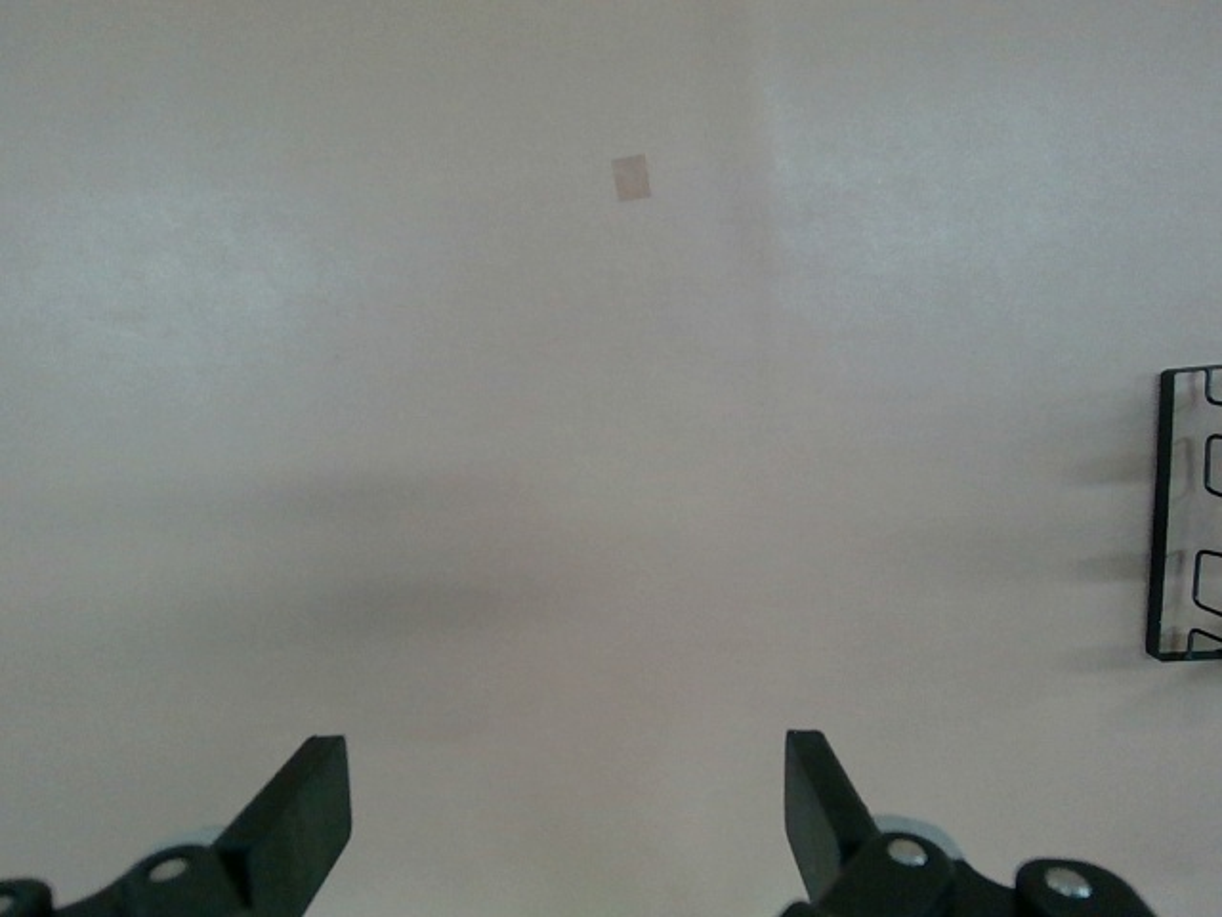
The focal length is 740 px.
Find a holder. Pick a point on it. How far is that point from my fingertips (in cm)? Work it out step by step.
Where the fingertips would meet: pixel (570, 746), depth ≈ 16.4 cm
Holder: pixel (1184, 518), depth ≈ 55.9 cm
Forward = object depth - fingertip depth = 55.9 - 16.4 = 39.5 cm
Right of the fingertips ≈ 44.3 cm
Down from the fingertips ≈ -2.3 cm
Total distance = √(forward² + right² + down²) = √(39.5² + 44.3² + (-2.3)²) = 59.4 cm
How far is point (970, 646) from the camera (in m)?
0.58
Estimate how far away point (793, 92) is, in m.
0.51
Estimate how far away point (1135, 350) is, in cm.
53.9
